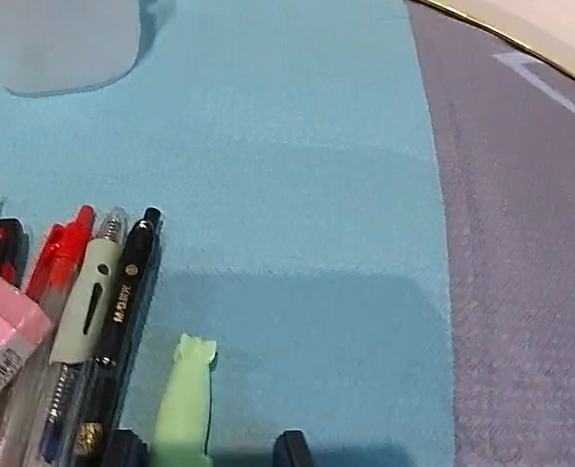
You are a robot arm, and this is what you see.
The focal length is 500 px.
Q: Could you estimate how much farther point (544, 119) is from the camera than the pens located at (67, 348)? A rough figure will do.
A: About 11 cm
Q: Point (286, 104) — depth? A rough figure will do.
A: About 20 cm
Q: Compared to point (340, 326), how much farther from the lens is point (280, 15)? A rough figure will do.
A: About 10 cm
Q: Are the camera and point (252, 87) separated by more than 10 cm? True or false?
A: True
